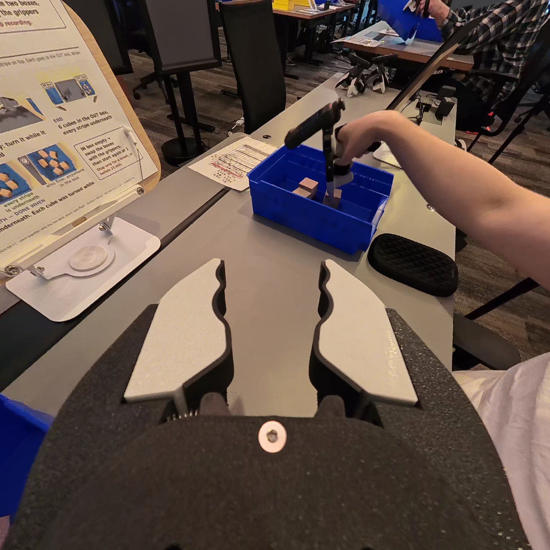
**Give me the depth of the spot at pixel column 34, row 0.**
25.8cm

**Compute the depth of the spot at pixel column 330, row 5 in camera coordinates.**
373.9cm

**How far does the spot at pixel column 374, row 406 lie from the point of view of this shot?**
6.0cm

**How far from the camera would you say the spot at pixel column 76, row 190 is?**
31.5cm

